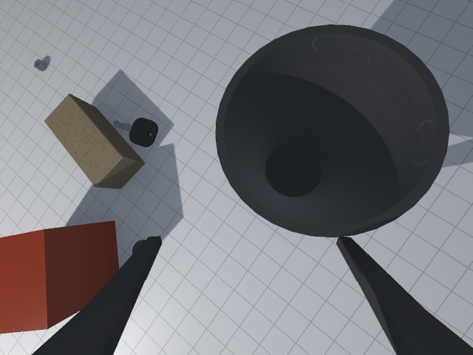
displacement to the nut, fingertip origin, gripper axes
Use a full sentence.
Measured from the fingertips in the gripper frame, the nut lies 209 mm to the left, 83 mm up and 153 mm forward.
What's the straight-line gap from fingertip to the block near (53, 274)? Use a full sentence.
Distance from the claw tips to the block near (53, 274) is estimated at 121 mm.
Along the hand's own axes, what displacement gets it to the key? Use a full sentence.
Getting the fingertips onto the key requires moving 93 mm to the left, 32 mm up and 96 mm forward.
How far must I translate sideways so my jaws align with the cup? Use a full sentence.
The off-center distance of the cup from the gripper centerline is 47 mm to the right.
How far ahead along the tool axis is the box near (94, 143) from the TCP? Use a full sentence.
The forward distance from the fingertips along the tool axis to the box near (94, 143) is 68 mm.
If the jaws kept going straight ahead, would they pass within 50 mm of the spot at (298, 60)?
no
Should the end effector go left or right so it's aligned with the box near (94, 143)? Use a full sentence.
To line up with the box near (94, 143), the gripper must shift left.
